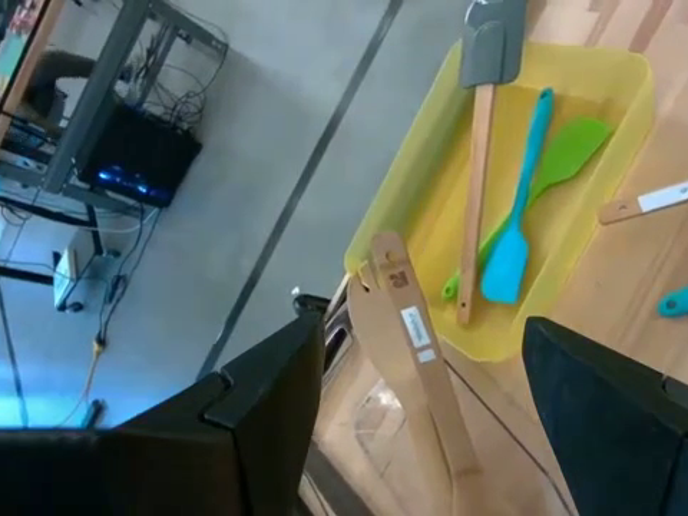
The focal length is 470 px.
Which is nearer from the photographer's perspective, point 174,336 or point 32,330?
point 174,336

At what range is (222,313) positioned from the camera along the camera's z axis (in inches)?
91.04

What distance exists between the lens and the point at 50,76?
2.631 metres

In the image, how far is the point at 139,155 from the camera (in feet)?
8.863

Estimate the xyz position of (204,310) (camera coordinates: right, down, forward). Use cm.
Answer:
(-70.6, 26.7, 242.1)

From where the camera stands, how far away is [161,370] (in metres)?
2.541

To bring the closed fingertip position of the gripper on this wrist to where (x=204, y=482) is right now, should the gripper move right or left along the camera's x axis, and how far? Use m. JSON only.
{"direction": "left", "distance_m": 0.034}

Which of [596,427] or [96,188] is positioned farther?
[96,188]

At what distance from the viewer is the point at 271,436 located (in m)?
0.072

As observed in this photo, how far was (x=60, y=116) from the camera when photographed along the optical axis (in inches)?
106.44

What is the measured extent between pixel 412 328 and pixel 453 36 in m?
1.738

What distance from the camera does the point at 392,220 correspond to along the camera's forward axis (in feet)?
1.562

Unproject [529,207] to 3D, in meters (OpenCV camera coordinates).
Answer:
(0.171, -0.047, 0.413)

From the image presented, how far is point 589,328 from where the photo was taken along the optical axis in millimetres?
355

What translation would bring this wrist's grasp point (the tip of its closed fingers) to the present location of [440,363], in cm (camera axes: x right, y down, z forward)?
(5.2, 5.7, 22.5)

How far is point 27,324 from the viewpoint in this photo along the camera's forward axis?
13.332ft

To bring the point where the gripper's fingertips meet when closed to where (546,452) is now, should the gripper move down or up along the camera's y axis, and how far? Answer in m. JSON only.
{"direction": "down", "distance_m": 0.134}

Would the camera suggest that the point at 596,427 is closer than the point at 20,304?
Yes

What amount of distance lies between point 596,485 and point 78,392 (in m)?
3.613

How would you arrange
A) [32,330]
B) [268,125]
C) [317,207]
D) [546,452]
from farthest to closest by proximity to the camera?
[32,330] → [268,125] → [317,207] → [546,452]

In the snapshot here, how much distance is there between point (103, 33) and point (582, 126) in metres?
3.086

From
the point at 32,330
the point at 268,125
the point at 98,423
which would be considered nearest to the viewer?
the point at 268,125

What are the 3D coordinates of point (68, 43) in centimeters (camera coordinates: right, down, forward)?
(-155.4, -121.2, 273.8)

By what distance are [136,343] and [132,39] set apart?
1726mm

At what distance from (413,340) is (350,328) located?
0.188 m

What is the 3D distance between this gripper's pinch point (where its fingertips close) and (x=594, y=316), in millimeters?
308

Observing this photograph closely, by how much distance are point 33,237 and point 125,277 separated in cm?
144.2
